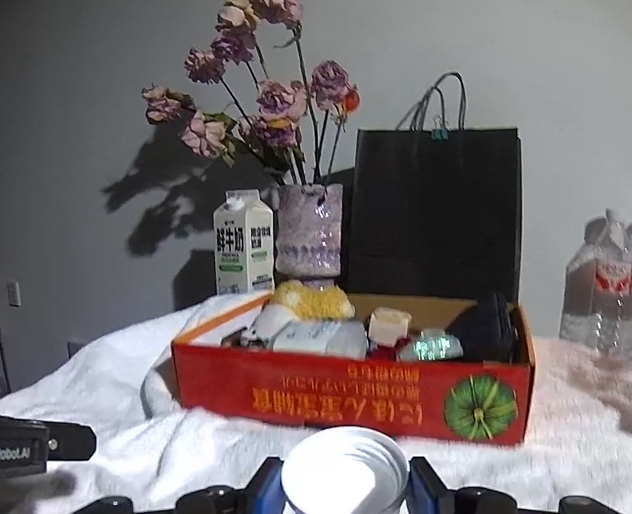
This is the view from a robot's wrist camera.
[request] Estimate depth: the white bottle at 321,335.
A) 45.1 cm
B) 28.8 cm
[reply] A) 45.1 cm
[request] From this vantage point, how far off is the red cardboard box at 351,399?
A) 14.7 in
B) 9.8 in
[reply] A) 14.7 in
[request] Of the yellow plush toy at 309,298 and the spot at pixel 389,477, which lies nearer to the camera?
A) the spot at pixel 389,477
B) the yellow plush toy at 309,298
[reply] A) the spot at pixel 389,477
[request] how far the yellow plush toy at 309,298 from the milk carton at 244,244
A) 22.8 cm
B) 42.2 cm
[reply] A) 22.8 cm
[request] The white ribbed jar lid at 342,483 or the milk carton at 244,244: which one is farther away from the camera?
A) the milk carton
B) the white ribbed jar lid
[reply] A) the milk carton
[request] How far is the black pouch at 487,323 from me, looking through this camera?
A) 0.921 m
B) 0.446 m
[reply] B) 0.446 m
